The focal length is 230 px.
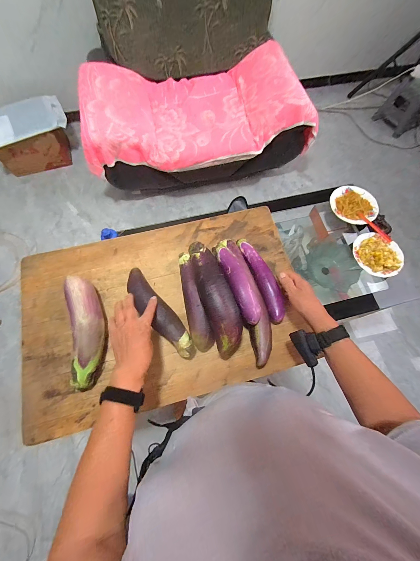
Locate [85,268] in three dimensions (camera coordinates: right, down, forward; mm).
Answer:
(-321, -32, 603)

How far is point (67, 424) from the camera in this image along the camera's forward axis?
0.491 metres

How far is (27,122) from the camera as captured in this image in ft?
4.817

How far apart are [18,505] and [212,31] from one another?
8.071 ft

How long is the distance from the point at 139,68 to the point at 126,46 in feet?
0.338

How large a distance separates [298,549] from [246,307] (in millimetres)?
348

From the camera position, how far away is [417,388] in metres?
1.234

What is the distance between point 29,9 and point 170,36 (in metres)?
0.837

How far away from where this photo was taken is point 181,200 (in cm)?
157.8

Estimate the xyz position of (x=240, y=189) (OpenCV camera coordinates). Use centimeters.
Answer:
(20.9, -62.9, 162.3)

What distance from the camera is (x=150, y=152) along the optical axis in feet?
4.070

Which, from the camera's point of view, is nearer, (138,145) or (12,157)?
(138,145)

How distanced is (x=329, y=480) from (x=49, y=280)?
0.675m

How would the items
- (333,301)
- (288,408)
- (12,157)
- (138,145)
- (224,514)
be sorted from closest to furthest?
(224,514), (288,408), (333,301), (138,145), (12,157)

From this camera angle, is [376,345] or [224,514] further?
[376,345]

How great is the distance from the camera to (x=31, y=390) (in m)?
0.506

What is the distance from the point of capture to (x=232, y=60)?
1.381 metres

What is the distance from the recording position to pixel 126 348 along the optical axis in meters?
0.426

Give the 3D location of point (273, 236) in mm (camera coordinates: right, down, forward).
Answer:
(169, -116, 620)

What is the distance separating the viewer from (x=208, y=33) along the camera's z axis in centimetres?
128.2

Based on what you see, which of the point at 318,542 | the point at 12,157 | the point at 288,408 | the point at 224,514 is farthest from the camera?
the point at 12,157

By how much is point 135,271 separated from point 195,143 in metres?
0.989

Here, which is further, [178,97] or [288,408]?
[178,97]
